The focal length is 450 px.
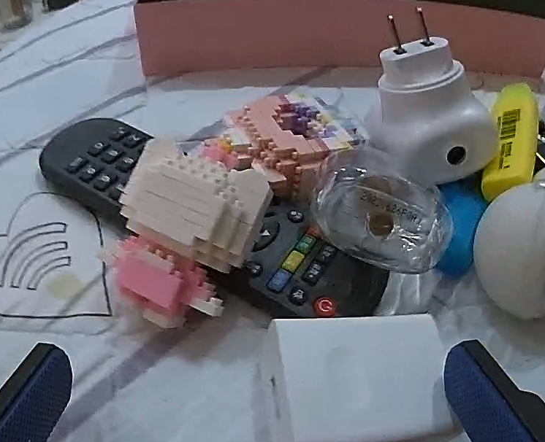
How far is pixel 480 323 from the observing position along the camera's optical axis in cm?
14.2

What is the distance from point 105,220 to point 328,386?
108 millimetres

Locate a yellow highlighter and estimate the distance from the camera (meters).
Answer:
[513, 131], 0.180 meters

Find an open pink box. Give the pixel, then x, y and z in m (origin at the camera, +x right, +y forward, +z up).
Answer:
(337, 44), at (0.040, 0.253, 0.105)

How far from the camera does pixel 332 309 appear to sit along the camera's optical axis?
0.14 metres

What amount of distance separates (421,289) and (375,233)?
3.4 cm

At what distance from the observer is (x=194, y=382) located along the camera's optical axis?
0.13m

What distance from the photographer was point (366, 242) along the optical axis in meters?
0.14

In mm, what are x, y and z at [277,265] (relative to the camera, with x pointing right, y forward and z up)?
(2, 148, -15)

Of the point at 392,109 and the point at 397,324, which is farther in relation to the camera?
the point at 392,109

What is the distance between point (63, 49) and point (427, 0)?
0.796 ft

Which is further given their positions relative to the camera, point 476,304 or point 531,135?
point 531,135

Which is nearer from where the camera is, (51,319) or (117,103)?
(51,319)

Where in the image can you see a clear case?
[378,219]

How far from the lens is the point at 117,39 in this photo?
0.28 meters

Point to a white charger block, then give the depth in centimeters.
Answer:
(356, 394), 10.4 centimeters

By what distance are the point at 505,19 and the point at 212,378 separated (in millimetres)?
275

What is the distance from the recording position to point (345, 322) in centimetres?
11.7

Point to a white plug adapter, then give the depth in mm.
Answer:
(425, 109), 164 mm

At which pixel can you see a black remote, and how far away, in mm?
(302,265), 149 mm

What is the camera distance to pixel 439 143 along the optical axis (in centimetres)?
16.4

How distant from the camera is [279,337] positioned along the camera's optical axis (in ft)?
0.37

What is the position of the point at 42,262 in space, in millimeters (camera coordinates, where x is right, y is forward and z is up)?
(-85, 151, -16)
